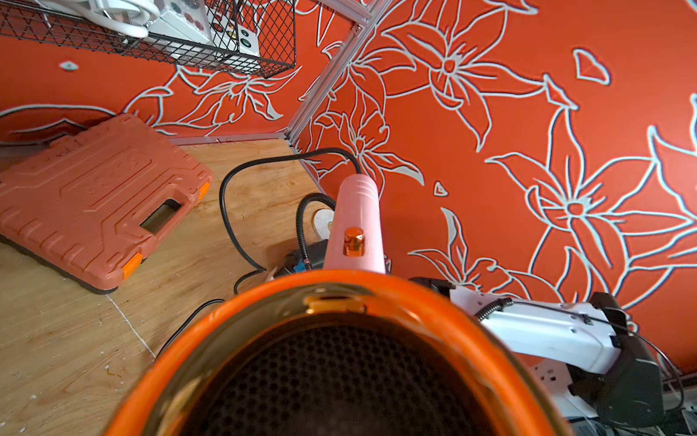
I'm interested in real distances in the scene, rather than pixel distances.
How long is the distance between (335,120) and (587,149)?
61.3 centimetres

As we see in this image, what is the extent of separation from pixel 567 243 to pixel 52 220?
92.1 centimetres

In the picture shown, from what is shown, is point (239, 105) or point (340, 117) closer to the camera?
point (239, 105)

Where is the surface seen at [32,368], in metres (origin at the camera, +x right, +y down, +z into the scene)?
(-0.359, 0.160, 0.317)

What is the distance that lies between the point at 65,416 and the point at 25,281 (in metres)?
0.164

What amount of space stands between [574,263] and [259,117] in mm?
841

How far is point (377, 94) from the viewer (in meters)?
0.797

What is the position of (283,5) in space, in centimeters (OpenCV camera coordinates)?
(-12.8, -38.7, 54.2)

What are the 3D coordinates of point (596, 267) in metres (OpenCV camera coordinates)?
(0.534, 0.099, 0.652)

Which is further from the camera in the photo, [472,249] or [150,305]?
[472,249]

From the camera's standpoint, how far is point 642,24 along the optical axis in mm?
527

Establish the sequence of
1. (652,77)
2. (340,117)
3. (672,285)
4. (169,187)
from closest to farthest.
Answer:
1. (169,187)
2. (652,77)
3. (672,285)
4. (340,117)

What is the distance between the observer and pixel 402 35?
0.728m

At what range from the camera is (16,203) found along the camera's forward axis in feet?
1.098

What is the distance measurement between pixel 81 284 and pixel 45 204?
0.107 m

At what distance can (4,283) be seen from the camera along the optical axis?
33.5 centimetres

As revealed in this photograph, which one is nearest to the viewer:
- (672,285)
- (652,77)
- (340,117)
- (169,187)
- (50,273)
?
(50,273)

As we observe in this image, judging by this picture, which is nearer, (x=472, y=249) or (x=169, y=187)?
(x=169, y=187)

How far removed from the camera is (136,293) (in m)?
0.420

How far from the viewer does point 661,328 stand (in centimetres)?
62.5

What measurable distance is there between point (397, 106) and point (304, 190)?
33.4cm

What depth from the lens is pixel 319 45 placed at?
720 millimetres

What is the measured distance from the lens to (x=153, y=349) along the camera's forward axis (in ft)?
1.305
